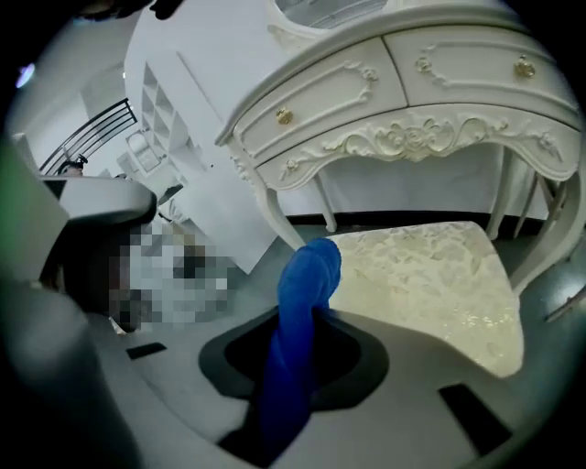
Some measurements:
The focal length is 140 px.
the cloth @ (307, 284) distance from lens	9.3 centimetres.
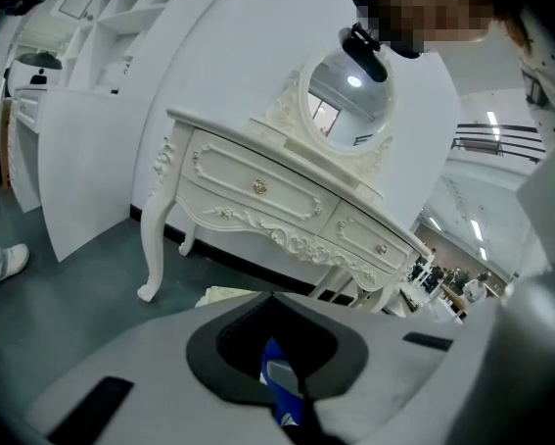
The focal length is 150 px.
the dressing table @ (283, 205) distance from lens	35.8 centimetres.
